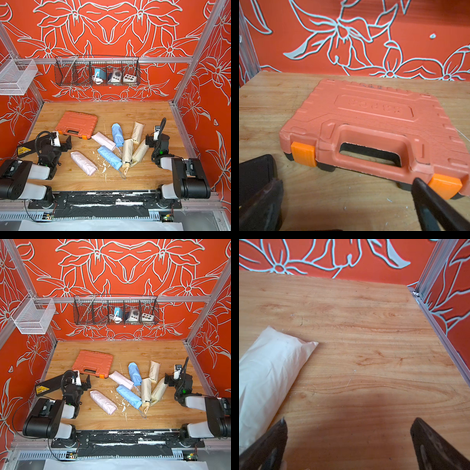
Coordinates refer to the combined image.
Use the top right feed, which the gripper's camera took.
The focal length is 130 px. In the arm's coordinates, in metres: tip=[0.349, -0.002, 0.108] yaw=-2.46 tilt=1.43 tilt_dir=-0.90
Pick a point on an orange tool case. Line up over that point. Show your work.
Orange tool case: pixel (376, 129)
Spot straight below the gripper: (343, 230)
Gap right in the picture: about 0.047 m
Gap up in the picture: about 0.097 m
Picture right, in the arm's axes = (cos(yaw), sin(yaw)) = (cos(-2.46), sin(-2.46)) = (-0.777, -0.630)
Picture up, in the arm's axes = (-sin(yaw), cos(yaw)) = (0.630, -0.777)
Move = gap right * picture right + gap up * picture up = 0.047 * (-0.777, -0.630) + 0.097 * (0.630, -0.777) = (0.025, -0.105) m
Target = tip + move = (0.349, -0.002) + (0.025, -0.105) = (0.374, -0.107) m
Distance to move = sqrt(0.025^2 + (-0.105)^2) = 0.108 m
Lined up to begin with (within 0.02 m)? 0.108 >= 0.02, so no
